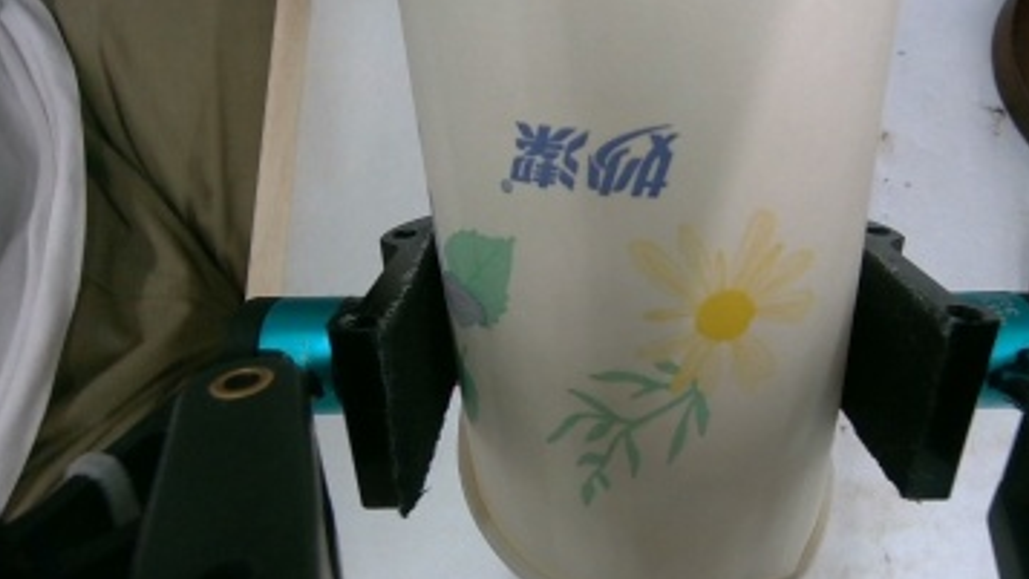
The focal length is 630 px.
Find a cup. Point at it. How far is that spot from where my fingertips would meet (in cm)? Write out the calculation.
Where the fingertips would meet: pixel (633, 329), depth ≈ 11.2 cm
Cup: pixel (649, 82), depth ≈ 6.2 cm
Forward = object depth - fingertip depth = 6.2 - 11.2 = -5.0 cm
Right of the fingertips ≈ -0.2 cm
Down from the fingertips ≈ -2.7 cm
Total distance = √(forward² + right² + down²) = √((-5.0)² + (-0.2)² + (-2.7)²) = 5.7 cm
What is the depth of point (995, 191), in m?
0.232
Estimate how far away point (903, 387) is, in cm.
7.9
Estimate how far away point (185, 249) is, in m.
0.309
